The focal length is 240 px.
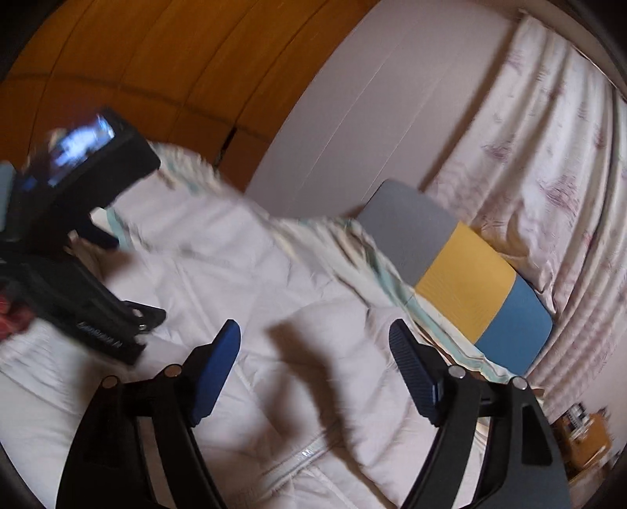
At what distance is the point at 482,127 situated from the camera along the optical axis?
0.83m

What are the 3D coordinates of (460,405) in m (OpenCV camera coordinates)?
(0.044, 0.043, 0.053)

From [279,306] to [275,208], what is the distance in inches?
55.48

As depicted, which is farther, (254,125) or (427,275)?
(254,125)

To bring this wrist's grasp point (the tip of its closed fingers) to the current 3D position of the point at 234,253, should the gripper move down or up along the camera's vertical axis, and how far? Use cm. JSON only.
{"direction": "up", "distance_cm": 4.6}

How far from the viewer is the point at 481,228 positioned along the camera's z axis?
35.69 inches

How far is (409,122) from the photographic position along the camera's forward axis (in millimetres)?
1106

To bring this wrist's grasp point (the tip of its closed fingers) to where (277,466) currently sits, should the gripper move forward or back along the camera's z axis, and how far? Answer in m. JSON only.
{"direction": "back", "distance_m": 0.029}

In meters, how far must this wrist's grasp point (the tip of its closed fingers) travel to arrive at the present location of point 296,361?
0.06

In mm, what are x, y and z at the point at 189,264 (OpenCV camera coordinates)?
(-110, 2, 195)

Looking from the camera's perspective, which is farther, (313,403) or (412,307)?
(412,307)

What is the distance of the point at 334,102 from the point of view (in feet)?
4.28

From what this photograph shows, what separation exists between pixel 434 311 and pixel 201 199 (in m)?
0.83

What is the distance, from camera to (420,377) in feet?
0.26

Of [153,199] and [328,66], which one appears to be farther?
[328,66]

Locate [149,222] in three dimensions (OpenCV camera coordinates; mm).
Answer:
(-188, -46, 227)

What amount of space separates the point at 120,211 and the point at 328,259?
1.436 ft

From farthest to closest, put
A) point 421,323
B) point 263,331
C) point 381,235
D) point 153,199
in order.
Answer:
point 381,235 > point 421,323 > point 153,199 > point 263,331

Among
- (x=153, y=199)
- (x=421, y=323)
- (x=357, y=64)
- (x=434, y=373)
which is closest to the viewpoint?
(x=434, y=373)

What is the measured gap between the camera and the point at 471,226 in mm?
956

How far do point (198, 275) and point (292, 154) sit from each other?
1.48 m

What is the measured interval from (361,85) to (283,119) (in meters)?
0.59

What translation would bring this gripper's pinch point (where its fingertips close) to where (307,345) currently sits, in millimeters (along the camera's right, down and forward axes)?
(-6, 32, 65)

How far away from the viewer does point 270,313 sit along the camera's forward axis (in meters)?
0.20

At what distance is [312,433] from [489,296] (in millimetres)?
947

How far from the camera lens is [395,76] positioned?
3.606 feet

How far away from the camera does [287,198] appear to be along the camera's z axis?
1507mm
